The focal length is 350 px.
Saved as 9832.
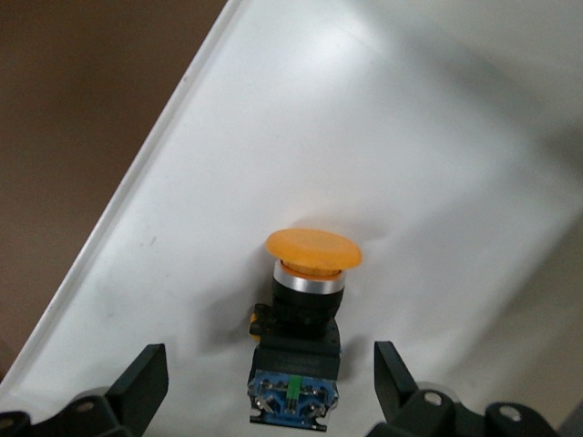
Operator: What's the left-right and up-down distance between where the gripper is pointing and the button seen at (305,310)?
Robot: 1.5 cm to the right, 2.9 cm up
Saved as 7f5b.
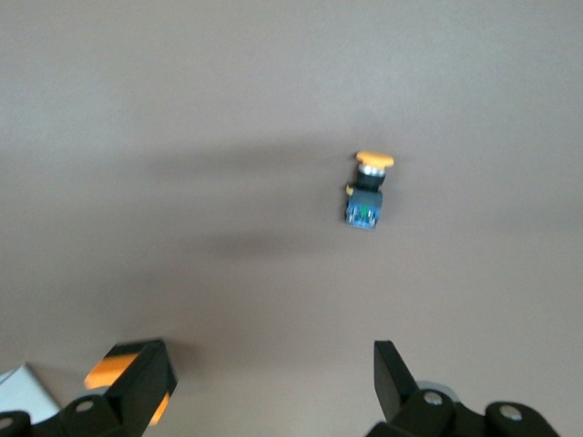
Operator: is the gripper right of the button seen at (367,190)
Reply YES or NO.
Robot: NO
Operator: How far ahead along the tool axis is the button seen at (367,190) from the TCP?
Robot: 22.3 cm
